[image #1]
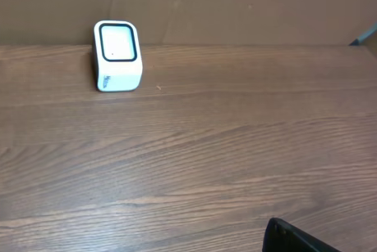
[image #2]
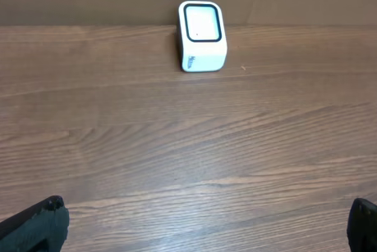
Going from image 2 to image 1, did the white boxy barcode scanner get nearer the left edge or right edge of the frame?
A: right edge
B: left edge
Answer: B
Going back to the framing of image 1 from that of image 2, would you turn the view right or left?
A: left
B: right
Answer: B
